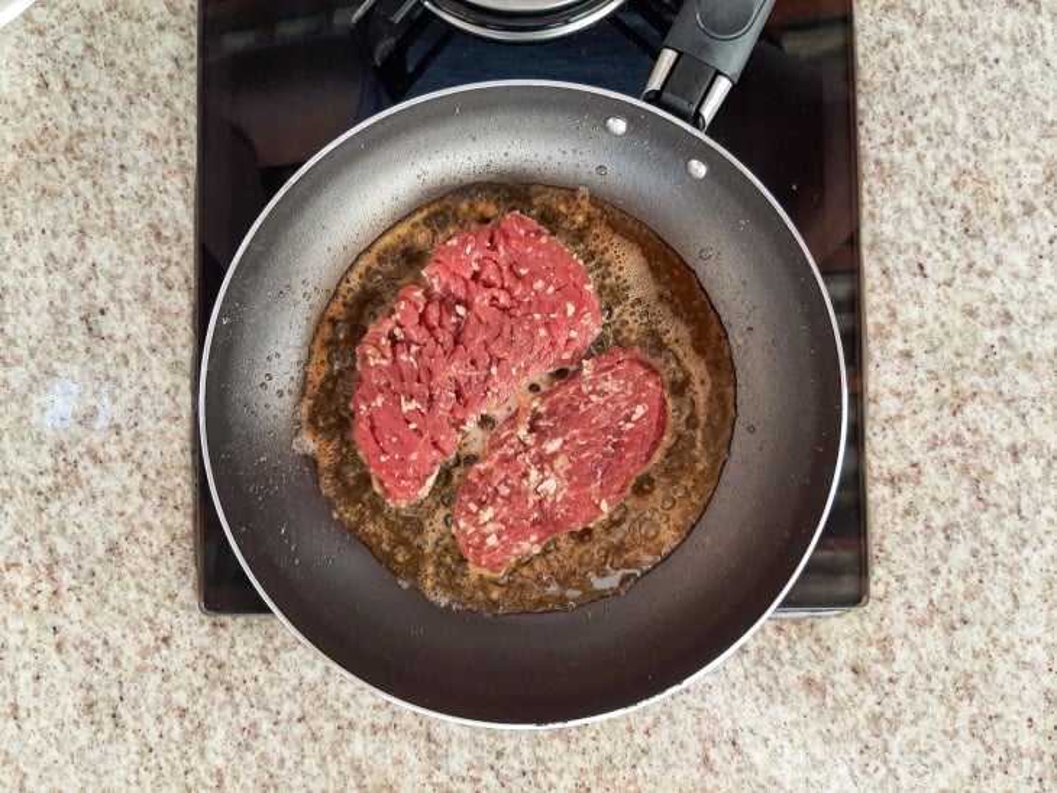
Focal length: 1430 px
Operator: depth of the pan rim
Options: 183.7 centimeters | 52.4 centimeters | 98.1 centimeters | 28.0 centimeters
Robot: 52.4 centimeters
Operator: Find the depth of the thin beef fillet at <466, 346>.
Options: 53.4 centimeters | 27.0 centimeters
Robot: 53.4 centimeters
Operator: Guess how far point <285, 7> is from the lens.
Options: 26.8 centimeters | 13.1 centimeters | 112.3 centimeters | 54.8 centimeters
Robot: 54.8 centimeters
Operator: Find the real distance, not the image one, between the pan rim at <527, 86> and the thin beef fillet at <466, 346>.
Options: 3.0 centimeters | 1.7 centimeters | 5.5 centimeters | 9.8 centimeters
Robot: 9.8 centimeters
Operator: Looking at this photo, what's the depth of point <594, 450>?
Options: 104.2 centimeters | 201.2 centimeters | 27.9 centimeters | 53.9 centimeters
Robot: 53.9 centimeters
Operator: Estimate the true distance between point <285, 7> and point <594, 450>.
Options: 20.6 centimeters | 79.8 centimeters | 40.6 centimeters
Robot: 20.6 centimeters
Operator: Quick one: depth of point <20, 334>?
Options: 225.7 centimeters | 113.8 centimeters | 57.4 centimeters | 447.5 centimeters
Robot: 57.4 centimeters
